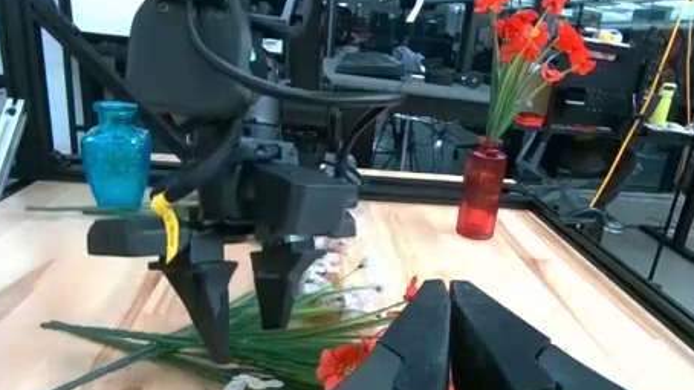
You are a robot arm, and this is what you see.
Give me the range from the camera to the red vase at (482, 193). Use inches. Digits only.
24.7
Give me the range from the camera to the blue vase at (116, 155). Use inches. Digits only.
24.0
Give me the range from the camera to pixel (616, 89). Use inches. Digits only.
87.7
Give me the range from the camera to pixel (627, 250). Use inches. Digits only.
115.7
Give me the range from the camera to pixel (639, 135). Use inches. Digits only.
93.2
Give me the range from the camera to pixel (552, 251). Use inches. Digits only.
24.6
